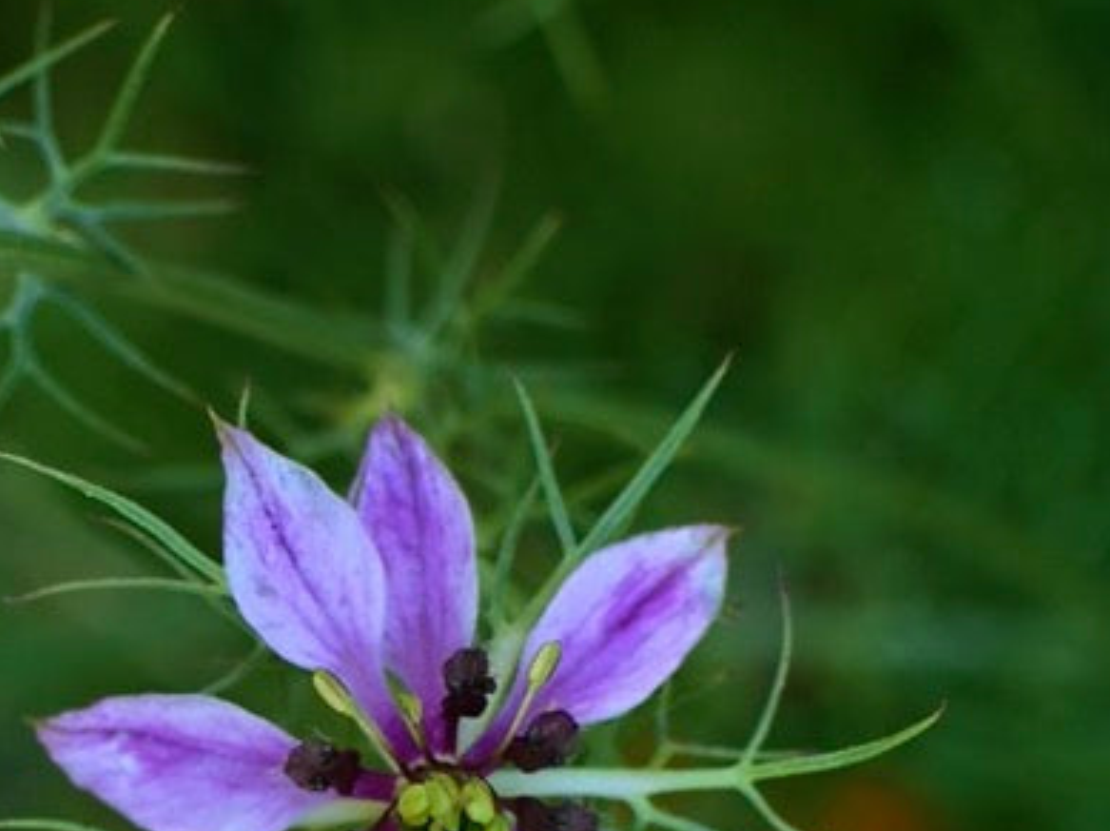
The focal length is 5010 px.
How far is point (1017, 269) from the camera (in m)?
0.430
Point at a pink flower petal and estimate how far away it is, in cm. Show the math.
Position in the image: (181, 766)
Opposite edges: (41, 726), (315, 806)
Span in pixels = √((315 − 41)² + (806 − 726)²) = 285 px
Real span ≈ 1.4 cm
Depth = focal length × real span ÷ span in pixels = 5010 × 1.4 ÷ 285 = 24.6 cm
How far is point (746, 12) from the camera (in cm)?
45.4
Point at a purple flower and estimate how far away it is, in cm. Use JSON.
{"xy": [406, 778], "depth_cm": 25.4}
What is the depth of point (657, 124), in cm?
45.6
